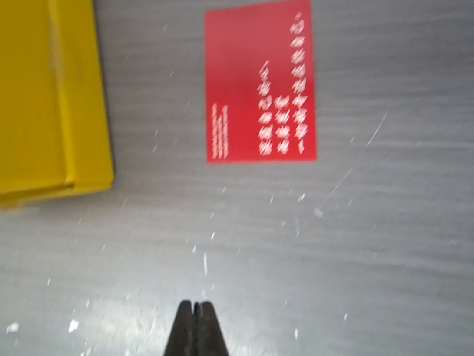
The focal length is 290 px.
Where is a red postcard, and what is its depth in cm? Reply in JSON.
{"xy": [260, 38], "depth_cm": 27.5}
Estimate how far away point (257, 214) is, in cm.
26.3
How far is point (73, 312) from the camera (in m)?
0.299
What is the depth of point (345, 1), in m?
0.259
